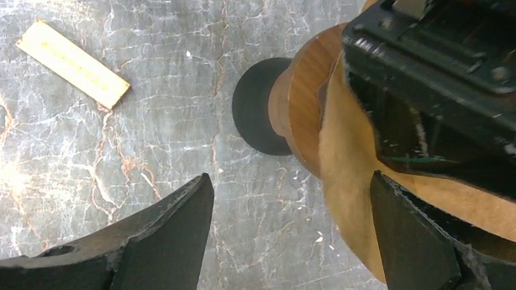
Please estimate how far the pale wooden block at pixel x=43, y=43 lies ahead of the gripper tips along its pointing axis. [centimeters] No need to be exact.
14 cm
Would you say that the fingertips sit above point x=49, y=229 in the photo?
yes
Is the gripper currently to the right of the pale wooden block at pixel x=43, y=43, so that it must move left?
yes
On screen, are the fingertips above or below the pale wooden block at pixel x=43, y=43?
below
